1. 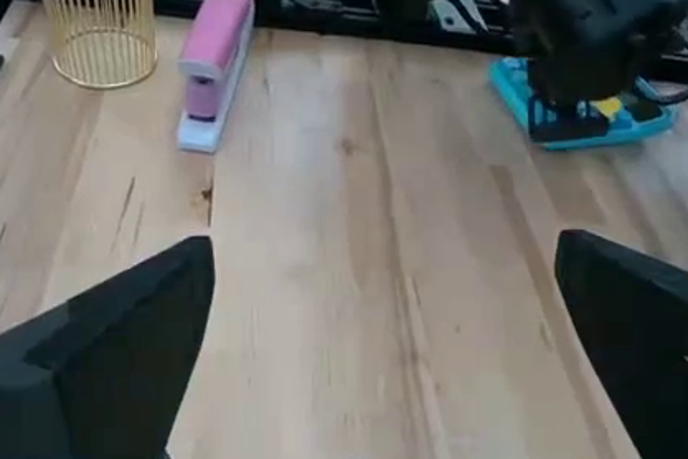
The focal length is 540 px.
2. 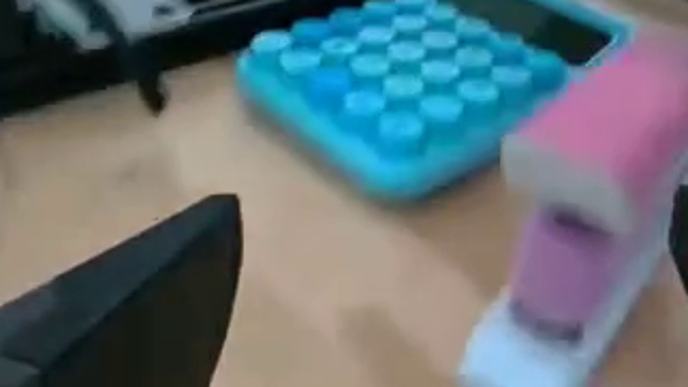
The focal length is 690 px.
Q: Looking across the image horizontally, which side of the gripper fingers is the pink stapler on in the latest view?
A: Right
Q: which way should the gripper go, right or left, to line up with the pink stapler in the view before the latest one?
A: Left
